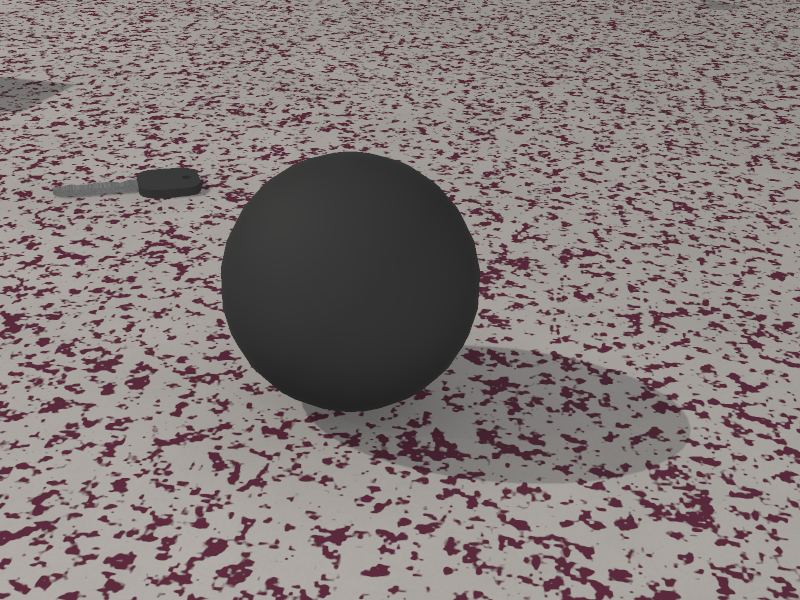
Looking at this photo, would you say the ball at (350, 281) is nearer to the camera than the key at (143, 184)? True or false?
True
What distance is pixel (265, 309) from the camera at, in m?
0.264 m
Tell me the distance from the viewpoint to pixel (137, 448). I need it in m.
0.279 m
What's the distance from my viewpoint to pixel (544, 411), in m?
0.300 m
Compute the depth of pixel (457, 226) in camera coordinates. I need it in m.
0.276 m
